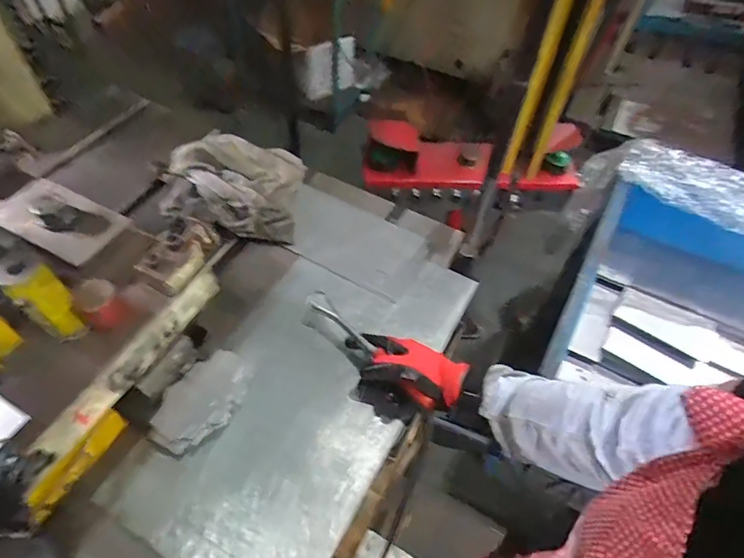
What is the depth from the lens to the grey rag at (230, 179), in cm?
76.1
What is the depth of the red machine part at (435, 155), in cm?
122.0
